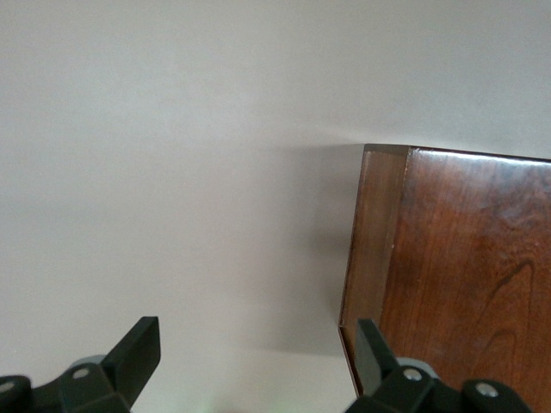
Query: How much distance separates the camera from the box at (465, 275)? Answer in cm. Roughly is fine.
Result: 38 centimetres.
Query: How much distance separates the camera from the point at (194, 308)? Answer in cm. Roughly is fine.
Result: 64 centimetres.
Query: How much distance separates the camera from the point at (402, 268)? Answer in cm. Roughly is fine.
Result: 38 centimetres.
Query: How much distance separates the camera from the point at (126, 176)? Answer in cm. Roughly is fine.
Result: 59 centimetres.
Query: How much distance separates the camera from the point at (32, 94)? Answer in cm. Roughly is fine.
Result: 56 centimetres.
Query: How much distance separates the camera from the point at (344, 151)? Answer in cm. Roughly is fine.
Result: 57 centimetres.
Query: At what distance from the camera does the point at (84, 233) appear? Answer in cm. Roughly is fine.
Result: 61 centimetres.
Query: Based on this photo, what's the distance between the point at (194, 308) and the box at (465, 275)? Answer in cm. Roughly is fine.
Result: 47 centimetres.
